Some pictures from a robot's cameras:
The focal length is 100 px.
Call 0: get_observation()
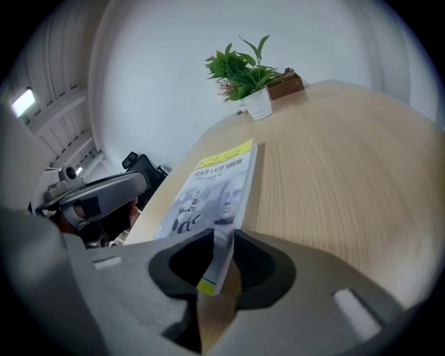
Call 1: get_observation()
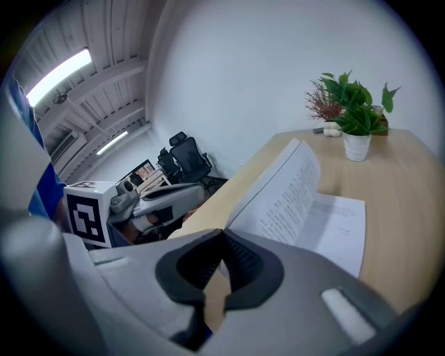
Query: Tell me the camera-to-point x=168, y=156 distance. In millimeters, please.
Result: 2357 millimetres
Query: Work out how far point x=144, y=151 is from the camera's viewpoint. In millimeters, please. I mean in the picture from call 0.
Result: 1472 millimetres
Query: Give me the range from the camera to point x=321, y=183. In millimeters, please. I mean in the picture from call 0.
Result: 99 millimetres
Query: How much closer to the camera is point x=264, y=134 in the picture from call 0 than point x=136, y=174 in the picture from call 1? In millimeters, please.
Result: 3210 millimetres
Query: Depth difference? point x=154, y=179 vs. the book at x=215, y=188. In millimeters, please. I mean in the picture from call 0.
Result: 1516 millimetres
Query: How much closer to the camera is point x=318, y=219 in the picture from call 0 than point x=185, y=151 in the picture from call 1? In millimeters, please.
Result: 1733 millimetres
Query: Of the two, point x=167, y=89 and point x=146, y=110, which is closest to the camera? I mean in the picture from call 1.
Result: point x=167, y=89
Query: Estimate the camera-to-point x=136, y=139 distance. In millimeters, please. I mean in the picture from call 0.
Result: 1305 millimetres
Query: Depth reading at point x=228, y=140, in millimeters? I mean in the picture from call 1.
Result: 1245 millimetres
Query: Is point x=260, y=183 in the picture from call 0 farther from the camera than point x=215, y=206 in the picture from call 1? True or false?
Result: false
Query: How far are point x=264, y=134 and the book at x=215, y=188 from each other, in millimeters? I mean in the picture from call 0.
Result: 191 millimetres
